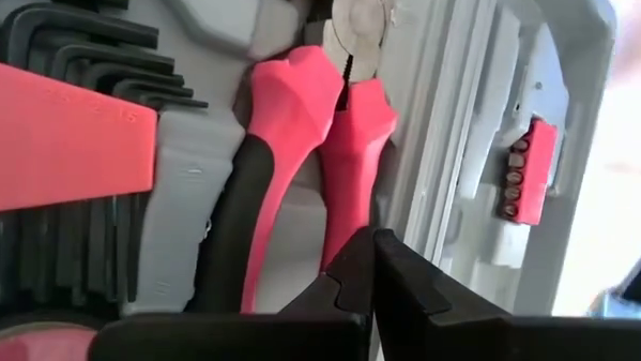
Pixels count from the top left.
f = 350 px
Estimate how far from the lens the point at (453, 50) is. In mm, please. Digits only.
127
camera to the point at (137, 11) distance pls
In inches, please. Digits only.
3.4
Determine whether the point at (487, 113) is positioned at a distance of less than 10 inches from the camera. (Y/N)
Y
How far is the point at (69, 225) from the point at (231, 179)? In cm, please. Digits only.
3.6
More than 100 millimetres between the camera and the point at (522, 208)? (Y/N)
Y
